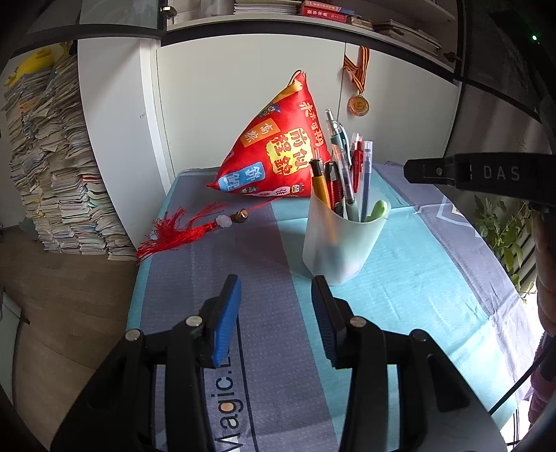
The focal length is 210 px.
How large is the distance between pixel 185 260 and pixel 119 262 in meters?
0.908

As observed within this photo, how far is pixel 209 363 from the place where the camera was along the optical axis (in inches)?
2.48

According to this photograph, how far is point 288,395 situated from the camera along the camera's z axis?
13.6 cm

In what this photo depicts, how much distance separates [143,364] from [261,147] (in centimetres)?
24.6

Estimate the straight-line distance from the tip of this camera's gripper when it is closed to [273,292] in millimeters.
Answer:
90

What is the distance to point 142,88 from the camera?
37.3cm

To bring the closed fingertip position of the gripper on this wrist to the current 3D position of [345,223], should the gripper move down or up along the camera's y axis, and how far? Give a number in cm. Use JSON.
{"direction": "up", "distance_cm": 3.8}

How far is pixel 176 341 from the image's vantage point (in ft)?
0.208

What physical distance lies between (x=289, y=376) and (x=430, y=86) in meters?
0.880

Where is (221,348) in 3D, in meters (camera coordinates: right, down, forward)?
(-0.023, 0.048, 0.073)

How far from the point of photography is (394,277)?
9.02 inches

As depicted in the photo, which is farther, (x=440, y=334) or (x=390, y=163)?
(x=390, y=163)

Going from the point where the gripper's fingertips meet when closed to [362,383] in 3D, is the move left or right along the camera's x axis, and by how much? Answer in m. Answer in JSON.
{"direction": "right", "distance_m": 0.025}

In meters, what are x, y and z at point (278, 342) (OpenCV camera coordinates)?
(-0.001, 0.104, 0.174)

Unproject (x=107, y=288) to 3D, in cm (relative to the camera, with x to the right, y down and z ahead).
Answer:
(-78.9, 28.3, 71.4)

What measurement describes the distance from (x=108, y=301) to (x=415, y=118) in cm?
143.2

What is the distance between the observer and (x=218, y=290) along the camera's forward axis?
21.0 centimetres

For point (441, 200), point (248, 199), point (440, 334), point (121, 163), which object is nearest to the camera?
point (440, 334)

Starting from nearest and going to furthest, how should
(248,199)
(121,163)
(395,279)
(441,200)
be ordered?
(395,279) < (248,199) < (441,200) < (121,163)

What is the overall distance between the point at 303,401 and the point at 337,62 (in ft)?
2.292

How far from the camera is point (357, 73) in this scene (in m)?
0.469

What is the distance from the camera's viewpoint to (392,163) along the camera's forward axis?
0.524 m

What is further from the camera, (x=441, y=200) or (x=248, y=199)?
(x=441, y=200)

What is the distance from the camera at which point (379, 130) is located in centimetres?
60.7

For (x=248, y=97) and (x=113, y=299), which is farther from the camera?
(x=113, y=299)

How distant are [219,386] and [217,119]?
60.3cm

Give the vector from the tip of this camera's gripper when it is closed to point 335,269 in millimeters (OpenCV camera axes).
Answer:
(56, 7, 72)
